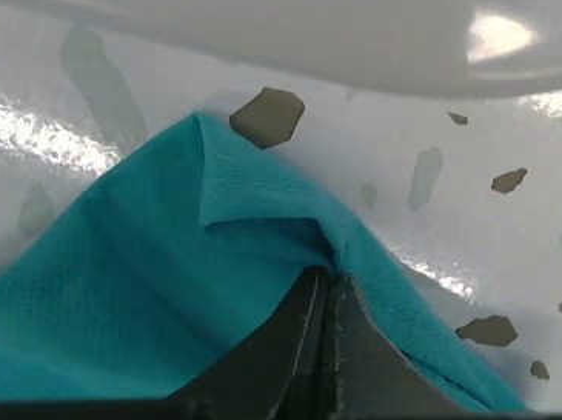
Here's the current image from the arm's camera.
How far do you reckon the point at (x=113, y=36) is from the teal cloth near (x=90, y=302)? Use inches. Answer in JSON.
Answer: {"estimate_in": 2.7}
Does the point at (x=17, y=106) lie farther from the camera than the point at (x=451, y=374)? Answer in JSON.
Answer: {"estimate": false}
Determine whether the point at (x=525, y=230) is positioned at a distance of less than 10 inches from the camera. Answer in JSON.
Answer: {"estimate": true}
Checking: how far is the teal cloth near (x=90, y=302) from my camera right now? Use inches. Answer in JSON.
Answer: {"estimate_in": 6.4}
